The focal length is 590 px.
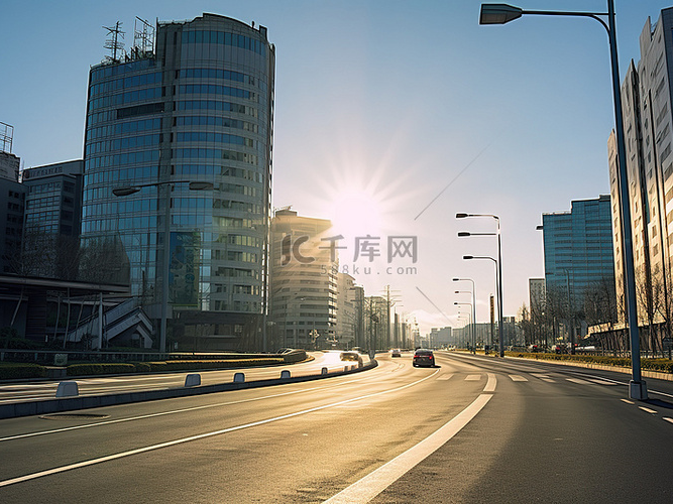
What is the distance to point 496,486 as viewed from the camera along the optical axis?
18.9 ft

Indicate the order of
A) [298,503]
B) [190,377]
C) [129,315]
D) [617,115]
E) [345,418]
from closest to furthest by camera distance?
[298,503] → [345,418] → [617,115] → [190,377] → [129,315]

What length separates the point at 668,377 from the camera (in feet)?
91.1

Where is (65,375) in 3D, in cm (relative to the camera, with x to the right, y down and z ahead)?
(-1272, 580, 2808)

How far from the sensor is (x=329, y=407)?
14021mm

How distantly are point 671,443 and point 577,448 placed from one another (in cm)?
158

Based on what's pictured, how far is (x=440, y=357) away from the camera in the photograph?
76.7 metres

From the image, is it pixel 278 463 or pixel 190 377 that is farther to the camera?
pixel 190 377

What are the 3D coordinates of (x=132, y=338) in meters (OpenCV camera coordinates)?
(-23.53, 9.97, 69.04)

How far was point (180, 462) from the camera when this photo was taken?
7.03 meters

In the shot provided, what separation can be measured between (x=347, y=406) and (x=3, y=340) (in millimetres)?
33227

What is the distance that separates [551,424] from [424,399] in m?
5.97

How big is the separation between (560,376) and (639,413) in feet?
57.7

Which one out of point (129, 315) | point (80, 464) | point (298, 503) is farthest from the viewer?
point (129, 315)

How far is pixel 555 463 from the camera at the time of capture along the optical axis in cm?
695

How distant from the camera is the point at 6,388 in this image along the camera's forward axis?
2168 cm

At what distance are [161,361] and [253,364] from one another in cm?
1080

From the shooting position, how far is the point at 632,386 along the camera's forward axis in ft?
51.4

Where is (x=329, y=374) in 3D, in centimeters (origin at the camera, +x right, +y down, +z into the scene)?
(-38, 665, 3220)

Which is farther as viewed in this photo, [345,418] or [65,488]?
[345,418]

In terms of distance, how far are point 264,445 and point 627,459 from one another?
4711 mm

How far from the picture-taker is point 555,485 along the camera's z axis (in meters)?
5.81

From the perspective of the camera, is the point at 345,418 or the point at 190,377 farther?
the point at 190,377
